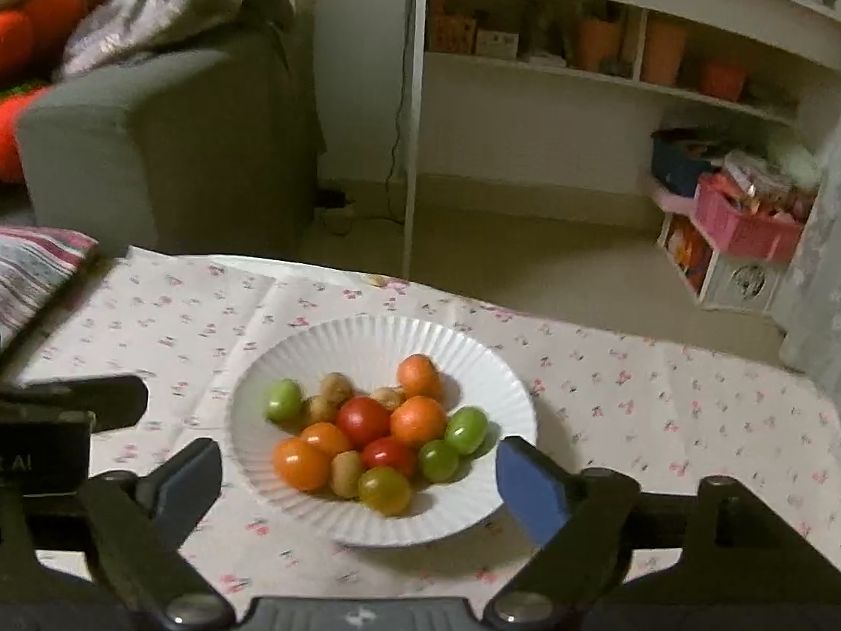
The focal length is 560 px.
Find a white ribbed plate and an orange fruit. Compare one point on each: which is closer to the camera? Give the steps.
White ribbed plate: pixel (364, 347), depth ≈ 44.1 cm
Orange fruit: pixel (419, 422), depth ≈ 36.1 cm
Depths: 36.1 < 44.1
Closer to the camera: orange fruit
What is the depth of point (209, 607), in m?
0.056
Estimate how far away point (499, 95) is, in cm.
126.5
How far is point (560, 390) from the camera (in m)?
0.444
